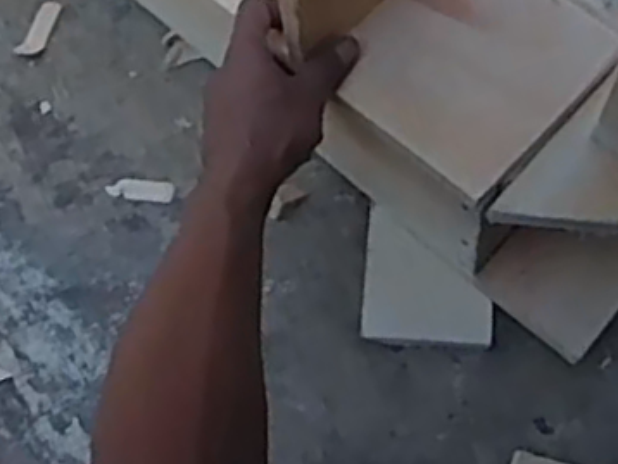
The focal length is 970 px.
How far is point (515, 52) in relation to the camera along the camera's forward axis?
2.057 feet

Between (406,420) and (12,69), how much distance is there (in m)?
0.45

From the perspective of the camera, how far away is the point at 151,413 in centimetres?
38.7

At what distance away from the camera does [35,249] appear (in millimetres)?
799

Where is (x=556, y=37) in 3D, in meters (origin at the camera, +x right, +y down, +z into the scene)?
(0.161, -0.126, 0.627)

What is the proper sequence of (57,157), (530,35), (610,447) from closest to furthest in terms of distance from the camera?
(530,35), (610,447), (57,157)

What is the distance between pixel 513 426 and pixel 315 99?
307mm

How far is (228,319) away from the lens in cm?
44.8

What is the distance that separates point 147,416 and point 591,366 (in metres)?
0.45

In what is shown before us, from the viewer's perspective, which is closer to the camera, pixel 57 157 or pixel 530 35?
pixel 530 35

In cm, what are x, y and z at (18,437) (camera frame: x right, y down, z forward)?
(-22.0, 15.6, 74.3)

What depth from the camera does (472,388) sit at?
738 mm

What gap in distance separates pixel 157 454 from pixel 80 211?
46.5 cm

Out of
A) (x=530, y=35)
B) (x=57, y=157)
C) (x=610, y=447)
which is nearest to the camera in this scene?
(x=530, y=35)

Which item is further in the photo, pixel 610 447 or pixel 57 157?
pixel 57 157

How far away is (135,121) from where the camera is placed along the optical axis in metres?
0.83

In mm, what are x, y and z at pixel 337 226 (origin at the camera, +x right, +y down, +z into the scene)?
(23, -4, 783)

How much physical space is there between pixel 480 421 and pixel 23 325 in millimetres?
365

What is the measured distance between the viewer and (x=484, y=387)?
2.422ft

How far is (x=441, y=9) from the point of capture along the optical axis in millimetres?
637

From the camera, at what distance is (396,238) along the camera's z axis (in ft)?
2.46

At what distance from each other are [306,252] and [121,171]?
0.17 meters

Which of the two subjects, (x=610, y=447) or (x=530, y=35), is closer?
(x=530, y=35)
